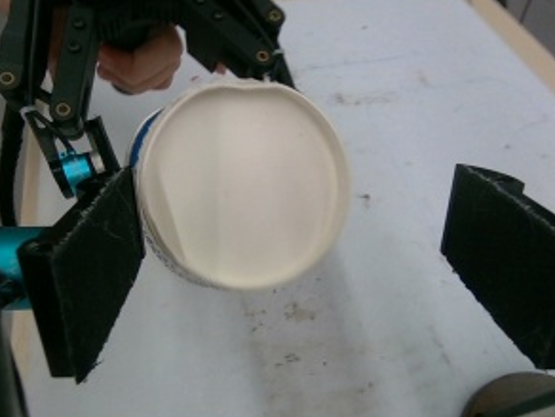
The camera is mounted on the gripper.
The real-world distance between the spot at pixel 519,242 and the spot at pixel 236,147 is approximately 6.8 centimeters.
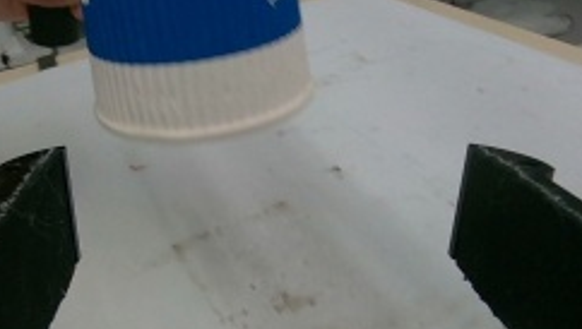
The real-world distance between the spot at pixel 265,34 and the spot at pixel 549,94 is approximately 33.7 centimeters.
